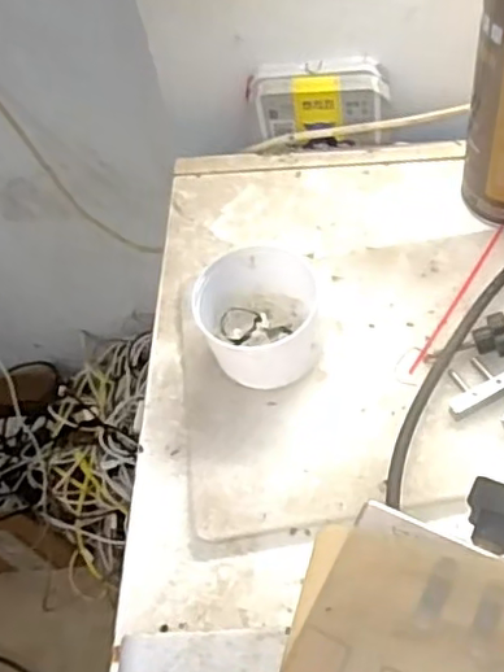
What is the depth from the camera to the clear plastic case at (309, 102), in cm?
50.8
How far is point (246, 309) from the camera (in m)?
0.389
